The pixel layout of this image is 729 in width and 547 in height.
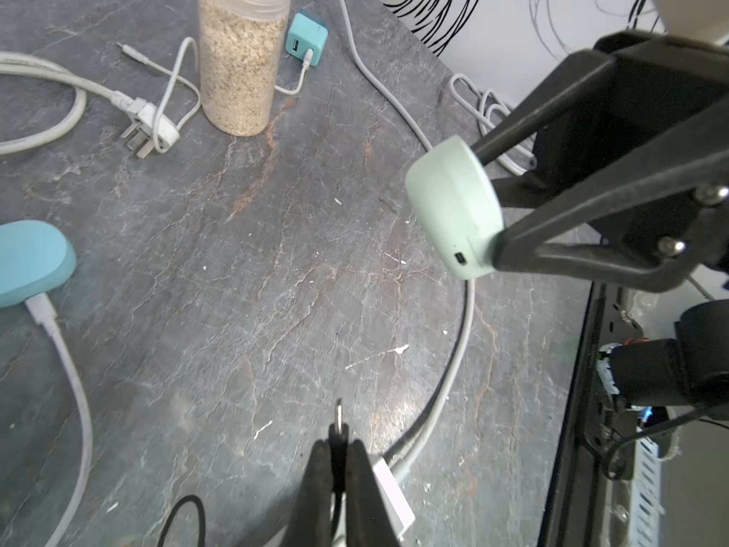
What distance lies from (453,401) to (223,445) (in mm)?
199

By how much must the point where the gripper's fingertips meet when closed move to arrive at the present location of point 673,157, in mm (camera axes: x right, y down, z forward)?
(101, -84, 7)

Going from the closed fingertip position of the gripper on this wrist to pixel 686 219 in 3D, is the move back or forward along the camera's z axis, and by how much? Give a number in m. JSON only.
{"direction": "forward", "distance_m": 0.025}

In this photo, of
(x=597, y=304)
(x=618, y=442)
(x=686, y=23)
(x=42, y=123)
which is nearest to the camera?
(x=686, y=23)

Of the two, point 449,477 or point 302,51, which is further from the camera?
point 302,51

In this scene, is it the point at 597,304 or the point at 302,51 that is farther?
the point at 597,304

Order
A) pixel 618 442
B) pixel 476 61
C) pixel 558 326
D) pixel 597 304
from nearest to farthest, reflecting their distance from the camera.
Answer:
pixel 618 442 < pixel 558 326 < pixel 597 304 < pixel 476 61

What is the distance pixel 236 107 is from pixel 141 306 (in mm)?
174

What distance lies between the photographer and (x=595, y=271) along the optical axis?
0.132 metres

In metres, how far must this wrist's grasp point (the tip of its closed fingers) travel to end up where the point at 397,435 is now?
0.181

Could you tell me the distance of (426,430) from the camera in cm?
25.6

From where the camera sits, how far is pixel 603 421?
0.347 m

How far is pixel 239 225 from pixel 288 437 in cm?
16.5

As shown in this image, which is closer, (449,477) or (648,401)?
(449,477)

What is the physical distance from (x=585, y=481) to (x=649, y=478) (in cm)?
9.6

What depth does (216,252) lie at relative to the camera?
9.50 inches

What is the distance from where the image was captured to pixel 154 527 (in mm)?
170

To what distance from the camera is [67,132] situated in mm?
221

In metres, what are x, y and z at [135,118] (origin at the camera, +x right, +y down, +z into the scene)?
(-0.181, -0.114, 0.226)

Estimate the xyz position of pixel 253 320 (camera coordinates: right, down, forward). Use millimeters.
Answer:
(-89, 35, 236)

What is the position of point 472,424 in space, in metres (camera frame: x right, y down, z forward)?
(0.097, 0.130, 0.291)

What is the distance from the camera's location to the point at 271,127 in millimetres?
310

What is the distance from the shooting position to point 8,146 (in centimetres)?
19.5

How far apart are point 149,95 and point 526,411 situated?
18.07 inches

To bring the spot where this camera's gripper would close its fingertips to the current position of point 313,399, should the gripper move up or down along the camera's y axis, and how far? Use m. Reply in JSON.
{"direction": "down", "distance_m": 0.041}

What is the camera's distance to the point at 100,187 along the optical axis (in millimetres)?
219

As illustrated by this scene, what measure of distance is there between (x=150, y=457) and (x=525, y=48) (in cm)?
64.1
